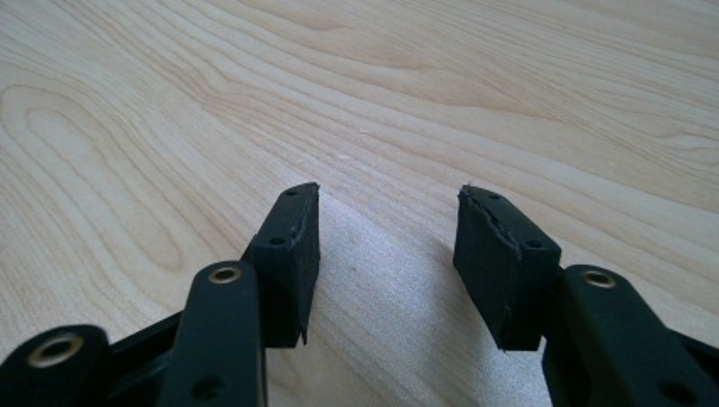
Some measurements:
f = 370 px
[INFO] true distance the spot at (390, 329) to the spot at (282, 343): 3 cm
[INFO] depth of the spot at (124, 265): 11 cm
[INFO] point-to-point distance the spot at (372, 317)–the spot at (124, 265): 7 cm
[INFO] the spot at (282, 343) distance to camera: 8 cm
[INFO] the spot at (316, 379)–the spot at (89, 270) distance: 7 cm
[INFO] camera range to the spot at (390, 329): 10 cm
